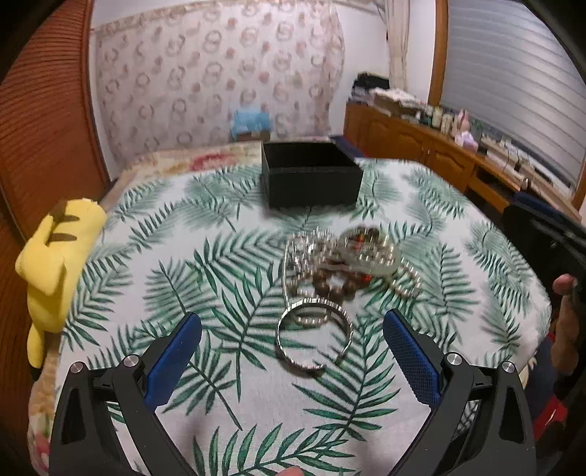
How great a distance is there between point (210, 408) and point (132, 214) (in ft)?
1.003

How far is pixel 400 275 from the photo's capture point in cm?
22.4

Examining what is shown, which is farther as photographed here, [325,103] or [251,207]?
[325,103]

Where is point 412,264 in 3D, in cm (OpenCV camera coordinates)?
(13.9, 1.8, 23.5)

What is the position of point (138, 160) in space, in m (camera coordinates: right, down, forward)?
(-0.944, -0.544, 1.066)

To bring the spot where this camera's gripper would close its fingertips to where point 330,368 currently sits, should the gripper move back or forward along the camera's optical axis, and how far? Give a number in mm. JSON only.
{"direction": "forward", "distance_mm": 23}

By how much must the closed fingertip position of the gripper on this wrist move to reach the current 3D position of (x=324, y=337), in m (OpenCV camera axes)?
(0.026, 0.037, 0.042)

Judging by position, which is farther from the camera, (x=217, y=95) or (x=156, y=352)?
(x=217, y=95)

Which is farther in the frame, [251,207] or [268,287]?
[251,207]

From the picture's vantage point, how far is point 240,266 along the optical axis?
0.225 meters

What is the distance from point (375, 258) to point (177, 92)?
6.965 ft

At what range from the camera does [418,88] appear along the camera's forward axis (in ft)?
4.692

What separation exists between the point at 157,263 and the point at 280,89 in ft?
6.918

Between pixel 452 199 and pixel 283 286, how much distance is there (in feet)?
1.297

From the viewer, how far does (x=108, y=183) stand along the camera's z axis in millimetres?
931

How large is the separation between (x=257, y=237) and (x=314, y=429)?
204 mm

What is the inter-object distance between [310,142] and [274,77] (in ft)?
6.137

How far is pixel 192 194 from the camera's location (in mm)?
327

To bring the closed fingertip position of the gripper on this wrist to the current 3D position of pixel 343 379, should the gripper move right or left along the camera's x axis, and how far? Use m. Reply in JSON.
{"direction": "right", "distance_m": 0.039}

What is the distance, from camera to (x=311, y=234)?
26.4 cm

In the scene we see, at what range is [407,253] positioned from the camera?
24.7 cm

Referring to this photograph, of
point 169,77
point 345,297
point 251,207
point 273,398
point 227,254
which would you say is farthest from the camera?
point 169,77

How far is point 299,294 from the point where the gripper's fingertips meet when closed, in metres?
0.073

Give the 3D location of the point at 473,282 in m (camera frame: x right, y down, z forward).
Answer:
(0.229, 0.042, 0.215)

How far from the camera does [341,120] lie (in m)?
2.071

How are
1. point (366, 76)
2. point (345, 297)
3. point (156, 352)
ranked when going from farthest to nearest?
1. point (366, 76)
2. point (345, 297)
3. point (156, 352)

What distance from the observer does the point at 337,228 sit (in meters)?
0.275
